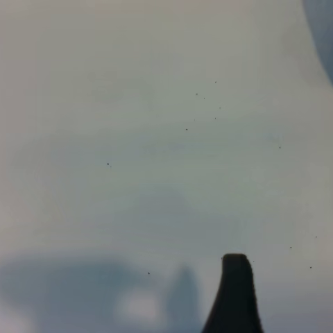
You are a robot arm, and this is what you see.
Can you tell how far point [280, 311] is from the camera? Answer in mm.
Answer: 300 millimetres
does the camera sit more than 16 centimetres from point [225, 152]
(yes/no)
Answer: yes
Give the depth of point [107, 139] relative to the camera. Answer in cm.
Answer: 38.4 centimetres
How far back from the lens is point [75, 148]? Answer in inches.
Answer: 15.0 inches
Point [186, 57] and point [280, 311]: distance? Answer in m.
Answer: 0.301 metres
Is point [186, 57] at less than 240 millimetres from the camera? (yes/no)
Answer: no
